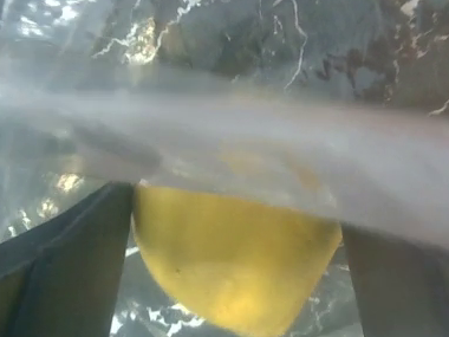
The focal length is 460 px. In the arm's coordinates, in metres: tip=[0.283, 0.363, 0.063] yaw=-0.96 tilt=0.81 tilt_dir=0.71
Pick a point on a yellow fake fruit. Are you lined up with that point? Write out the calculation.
Yellow fake fruit: pixel (241, 261)
Going straight down, the gripper lands at: (234, 191)
Offset right in the image ~ 0.004 m
Offset up in the image ~ -0.015 m
Image right, in the arm's axes = (cos(yaw), sin(yaw)) = (cos(-0.96), sin(-0.96)) = (0.574, -0.819)
Image up, in the arm's axes = (-sin(yaw), cos(yaw)) = (0.819, 0.574)
Move = offset right * image right + offset up * image up = 0.004 * (0.574, -0.819) + (-0.015) * (0.819, 0.574) = (-0.010, -0.012) m
New position = tip + move = (0.283, 0.363) + (-0.010, -0.012) = (0.273, 0.351) m
Length of the move = sqrt((-0.010)**2 + (-0.012)**2) = 0.016 m
Lined up (within 0.02 m)? 0.016 < 0.02, so yes
